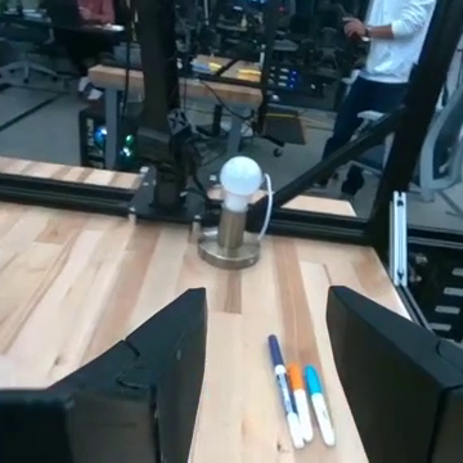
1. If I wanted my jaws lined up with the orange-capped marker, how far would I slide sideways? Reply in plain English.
54mm to the right, more or less.
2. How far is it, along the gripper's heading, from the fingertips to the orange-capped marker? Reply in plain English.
That'd be 267mm.
